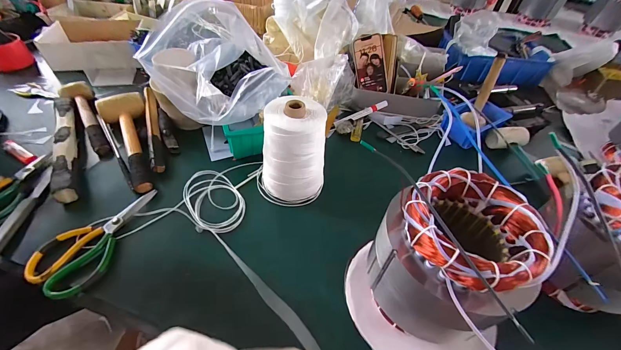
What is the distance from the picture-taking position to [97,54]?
782 millimetres

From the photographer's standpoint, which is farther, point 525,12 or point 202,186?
point 525,12

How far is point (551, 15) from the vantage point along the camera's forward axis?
1.330 meters

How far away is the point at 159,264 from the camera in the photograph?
409 millimetres

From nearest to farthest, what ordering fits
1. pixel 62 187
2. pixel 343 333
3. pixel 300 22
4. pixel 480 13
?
pixel 343 333 → pixel 62 187 → pixel 300 22 → pixel 480 13

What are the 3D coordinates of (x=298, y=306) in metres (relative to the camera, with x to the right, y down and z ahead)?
(-0.016, 0.179, 0.376)

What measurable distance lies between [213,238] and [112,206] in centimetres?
23.5

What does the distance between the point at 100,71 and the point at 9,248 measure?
22.89 inches

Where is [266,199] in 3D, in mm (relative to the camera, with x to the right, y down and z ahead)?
(-82, 46, 513)

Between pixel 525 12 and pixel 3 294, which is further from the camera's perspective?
pixel 525 12

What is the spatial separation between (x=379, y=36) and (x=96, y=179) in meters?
0.694

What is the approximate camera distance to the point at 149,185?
0.494 metres

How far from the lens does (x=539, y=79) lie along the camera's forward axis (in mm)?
900

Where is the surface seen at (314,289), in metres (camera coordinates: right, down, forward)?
(0.006, 0.164, 0.392)

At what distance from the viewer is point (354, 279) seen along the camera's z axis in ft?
1.302

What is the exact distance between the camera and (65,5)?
95.8 centimetres

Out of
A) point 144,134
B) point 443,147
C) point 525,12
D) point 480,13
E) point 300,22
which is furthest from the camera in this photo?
point 525,12

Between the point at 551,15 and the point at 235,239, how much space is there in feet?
5.856

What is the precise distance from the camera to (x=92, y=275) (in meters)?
0.390

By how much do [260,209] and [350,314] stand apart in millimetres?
230

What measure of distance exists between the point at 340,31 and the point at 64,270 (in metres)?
0.719

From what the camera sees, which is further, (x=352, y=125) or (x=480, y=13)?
(x=480, y=13)

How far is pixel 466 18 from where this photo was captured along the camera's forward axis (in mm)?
921
